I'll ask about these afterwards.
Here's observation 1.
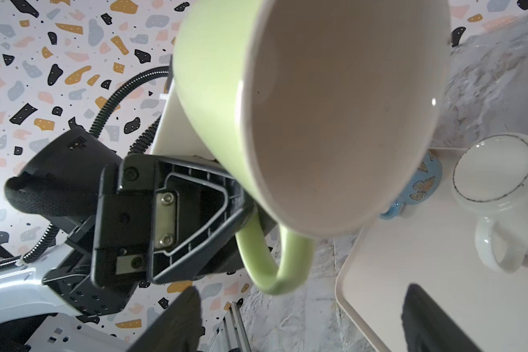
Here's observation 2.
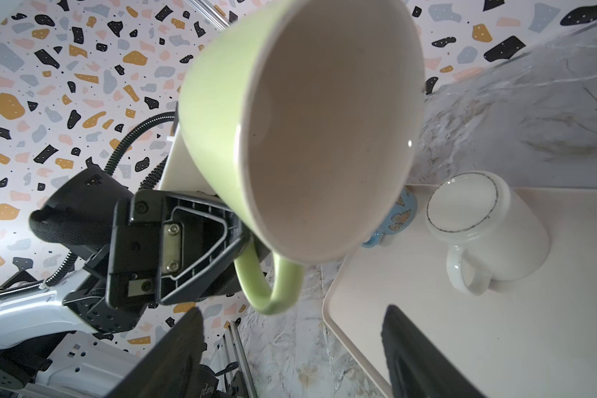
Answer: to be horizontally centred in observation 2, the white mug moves left.
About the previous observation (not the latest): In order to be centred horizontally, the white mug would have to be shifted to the left.
